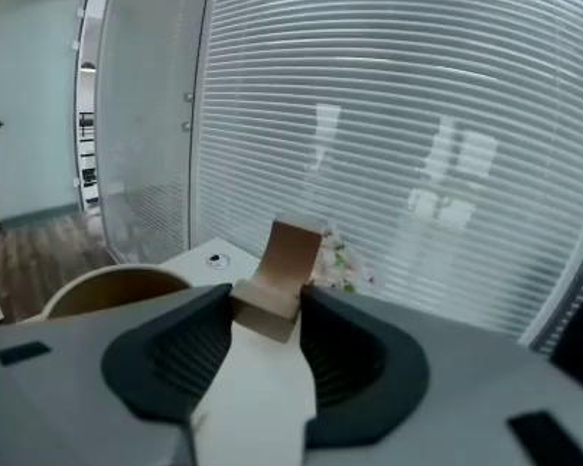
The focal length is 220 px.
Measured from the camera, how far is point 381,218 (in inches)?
18.09

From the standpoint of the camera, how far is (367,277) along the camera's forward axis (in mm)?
413

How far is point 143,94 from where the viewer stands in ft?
2.131

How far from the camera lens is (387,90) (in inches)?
13.78

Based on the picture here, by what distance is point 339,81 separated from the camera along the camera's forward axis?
38.0cm

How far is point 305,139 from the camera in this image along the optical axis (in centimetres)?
46.5

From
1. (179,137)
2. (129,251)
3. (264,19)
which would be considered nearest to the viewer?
(264,19)

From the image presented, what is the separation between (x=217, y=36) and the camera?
443 mm

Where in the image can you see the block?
(285, 266)

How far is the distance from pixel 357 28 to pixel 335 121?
0.211 metres

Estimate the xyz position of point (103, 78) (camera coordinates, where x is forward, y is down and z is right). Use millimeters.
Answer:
(782, -823, -1093)

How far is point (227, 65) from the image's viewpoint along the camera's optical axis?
47.0cm

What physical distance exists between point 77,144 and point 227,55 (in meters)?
2.101

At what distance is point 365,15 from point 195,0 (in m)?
0.564

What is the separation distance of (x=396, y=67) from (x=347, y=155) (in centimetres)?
20.8

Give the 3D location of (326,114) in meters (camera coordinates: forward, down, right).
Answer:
(0.422, -0.252, 0.080)

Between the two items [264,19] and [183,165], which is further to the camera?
[183,165]

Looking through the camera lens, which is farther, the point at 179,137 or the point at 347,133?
the point at 179,137
